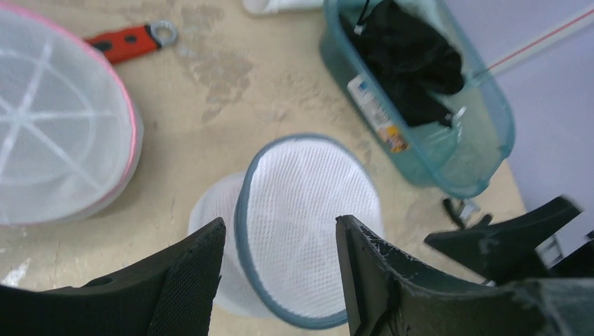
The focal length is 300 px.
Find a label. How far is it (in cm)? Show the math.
Location: (374, 112)
Edge pixels: (351, 80), (400, 150)
Size in the image = sqrt((400 - 351)**2 + (150 - 80)**2) = 85 px
True size ~ 12.4 cm
Distance from the camera = focal length * true size / size in the image = 300 * 12.4 / 85 = 43.8 cm
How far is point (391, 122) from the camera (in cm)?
41.5
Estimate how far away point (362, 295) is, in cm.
11.5
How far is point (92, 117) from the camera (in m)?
0.238
